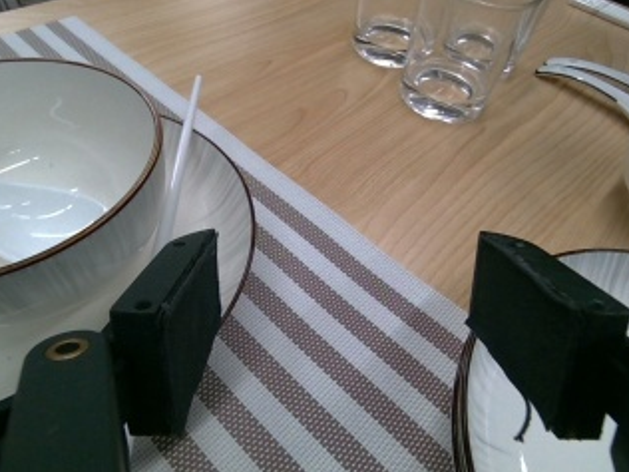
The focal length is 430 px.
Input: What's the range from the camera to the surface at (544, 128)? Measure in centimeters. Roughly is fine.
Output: 32 centimeters
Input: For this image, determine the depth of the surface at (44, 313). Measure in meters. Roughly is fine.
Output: 0.15 meters
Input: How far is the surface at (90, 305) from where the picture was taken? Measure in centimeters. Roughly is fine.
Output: 18 centimeters
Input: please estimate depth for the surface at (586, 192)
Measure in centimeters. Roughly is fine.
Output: 28 centimeters
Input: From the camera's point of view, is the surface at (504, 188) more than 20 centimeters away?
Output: Yes
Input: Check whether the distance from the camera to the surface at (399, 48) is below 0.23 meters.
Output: No
